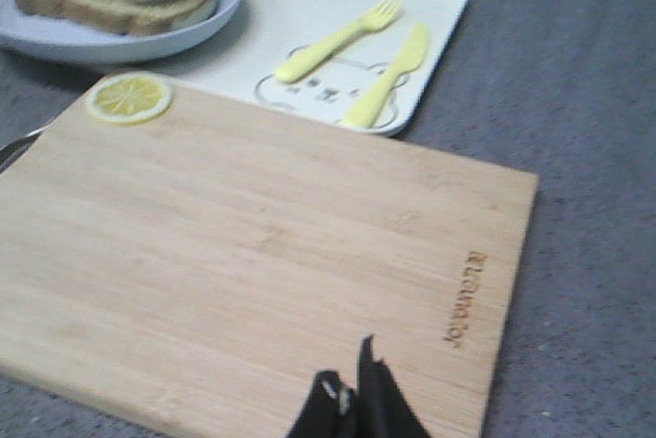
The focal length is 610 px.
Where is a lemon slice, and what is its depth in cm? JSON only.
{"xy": [126, 99], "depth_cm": 44.4}
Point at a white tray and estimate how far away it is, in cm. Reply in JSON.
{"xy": [289, 9], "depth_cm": 58.3}
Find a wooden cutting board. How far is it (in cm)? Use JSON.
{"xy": [165, 271], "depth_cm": 34.4}
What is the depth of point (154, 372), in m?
0.302
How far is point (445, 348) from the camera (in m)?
0.317
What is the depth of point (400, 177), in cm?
40.6
